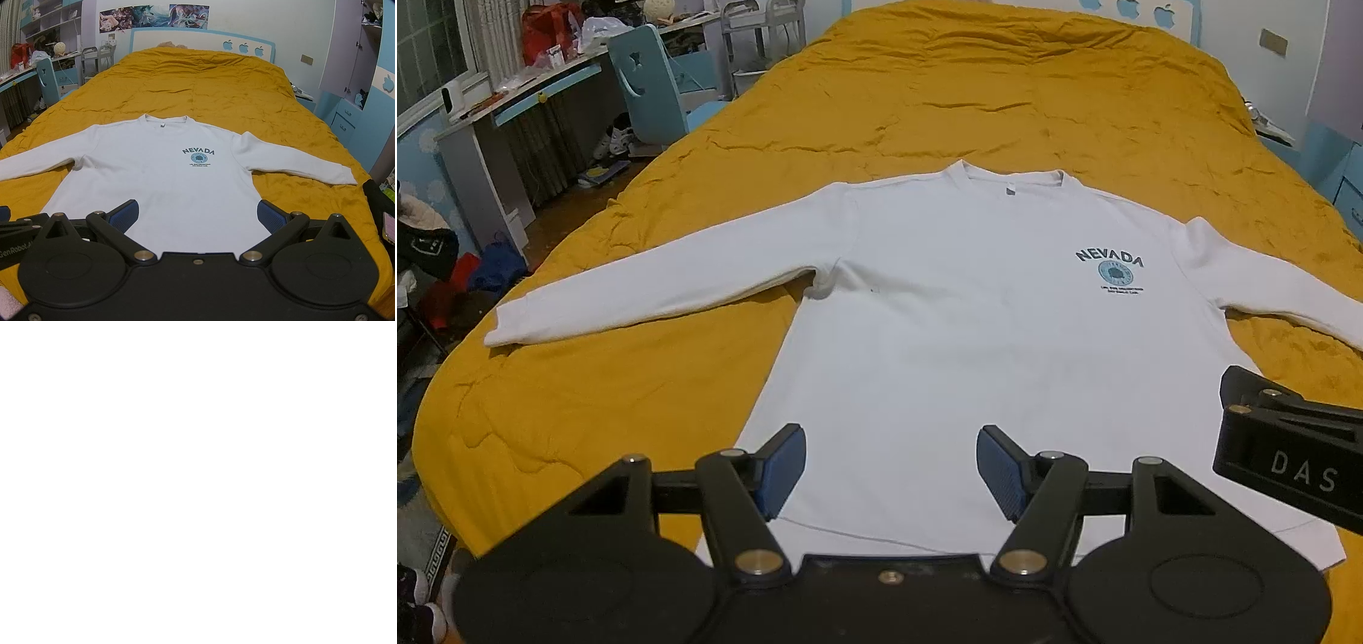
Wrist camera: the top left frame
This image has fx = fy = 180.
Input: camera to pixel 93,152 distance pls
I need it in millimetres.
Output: 486 millimetres
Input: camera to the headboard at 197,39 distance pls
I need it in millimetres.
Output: 1638 millimetres
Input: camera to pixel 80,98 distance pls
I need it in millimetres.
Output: 829 millimetres
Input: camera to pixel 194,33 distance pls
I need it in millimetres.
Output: 1603 millimetres
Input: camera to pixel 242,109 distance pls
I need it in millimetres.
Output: 869 millimetres
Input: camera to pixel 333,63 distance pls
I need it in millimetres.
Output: 1285 millimetres
